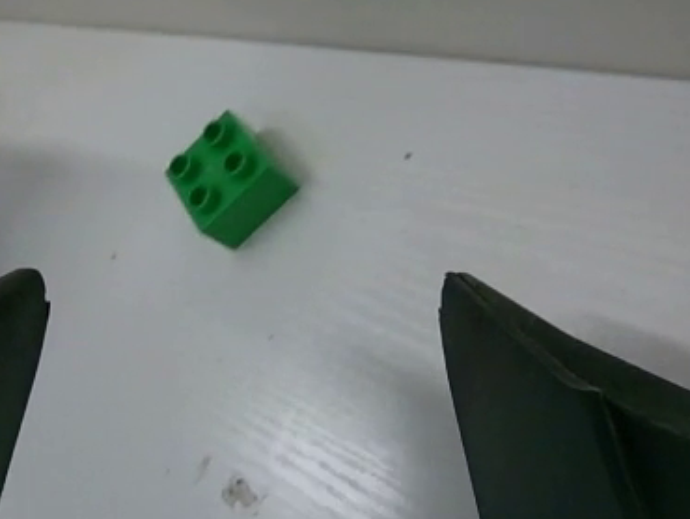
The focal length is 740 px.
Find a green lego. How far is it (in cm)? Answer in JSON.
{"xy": [228, 182], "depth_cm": 23.4}
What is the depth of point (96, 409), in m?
0.253
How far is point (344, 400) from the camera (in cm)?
20.5
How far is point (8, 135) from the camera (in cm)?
34.5
